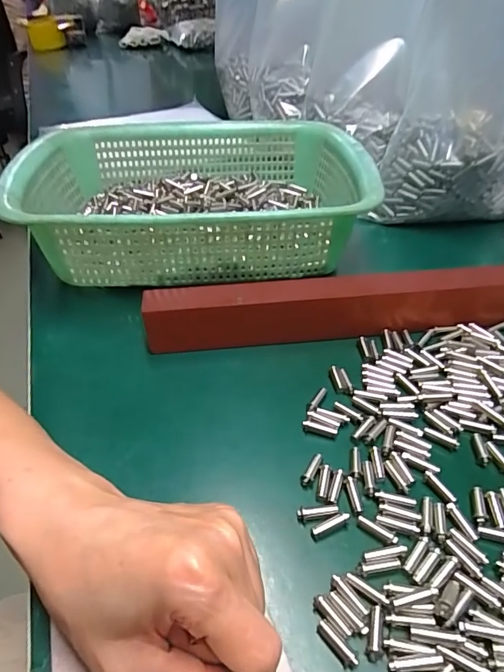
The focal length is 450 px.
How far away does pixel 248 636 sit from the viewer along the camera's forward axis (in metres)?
0.134

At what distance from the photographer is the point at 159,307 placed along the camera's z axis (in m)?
0.312

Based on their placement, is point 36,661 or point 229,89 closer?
point 36,661

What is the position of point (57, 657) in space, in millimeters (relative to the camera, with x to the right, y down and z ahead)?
(-80, 132, 171)

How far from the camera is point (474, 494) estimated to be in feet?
0.736

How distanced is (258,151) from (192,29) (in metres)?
0.966

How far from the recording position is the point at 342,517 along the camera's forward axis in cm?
21.6

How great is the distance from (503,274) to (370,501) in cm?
20.8

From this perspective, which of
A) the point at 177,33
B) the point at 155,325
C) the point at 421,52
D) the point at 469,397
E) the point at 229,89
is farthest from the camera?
the point at 177,33

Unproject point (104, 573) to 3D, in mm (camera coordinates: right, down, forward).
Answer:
(-51, 83, 148)

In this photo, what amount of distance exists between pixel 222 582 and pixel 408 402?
18.2 cm

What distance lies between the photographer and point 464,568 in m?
0.193

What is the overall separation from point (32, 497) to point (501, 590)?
0.208m

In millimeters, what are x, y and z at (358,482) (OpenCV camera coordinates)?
(58, 81, 235)

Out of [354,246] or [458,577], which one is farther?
[354,246]

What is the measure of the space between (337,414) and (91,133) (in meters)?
0.392

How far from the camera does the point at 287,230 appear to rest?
1.164ft

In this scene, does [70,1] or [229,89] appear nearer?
[229,89]

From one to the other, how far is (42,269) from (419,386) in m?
0.309

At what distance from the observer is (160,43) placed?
52.27 inches

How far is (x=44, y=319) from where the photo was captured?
36.5 cm

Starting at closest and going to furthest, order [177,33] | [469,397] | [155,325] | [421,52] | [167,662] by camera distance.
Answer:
[167,662], [469,397], [155,325], [421,52], [177,33]

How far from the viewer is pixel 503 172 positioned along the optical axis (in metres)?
0.440
